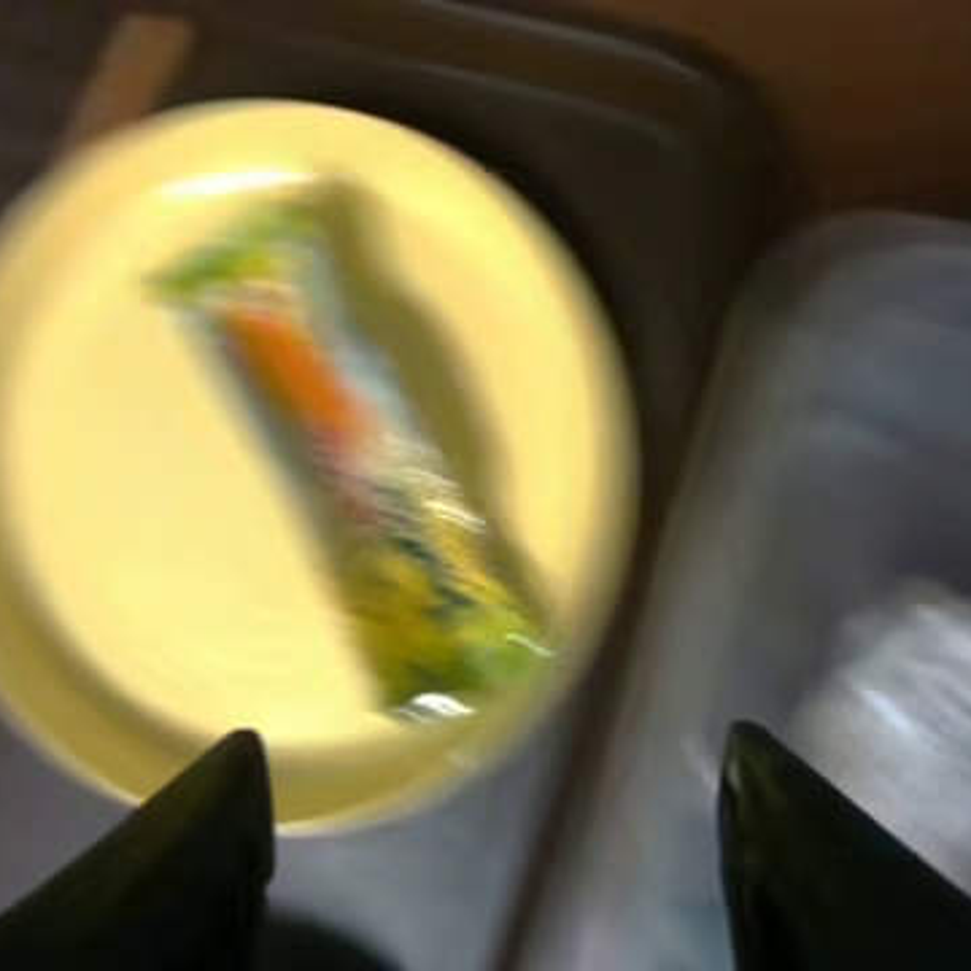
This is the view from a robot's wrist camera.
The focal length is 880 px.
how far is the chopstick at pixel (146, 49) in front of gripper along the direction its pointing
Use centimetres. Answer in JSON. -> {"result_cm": 20.6}
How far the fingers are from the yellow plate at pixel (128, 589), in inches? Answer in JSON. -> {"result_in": 7.1}
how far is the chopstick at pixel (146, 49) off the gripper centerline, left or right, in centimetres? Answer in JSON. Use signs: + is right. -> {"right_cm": -9.6}
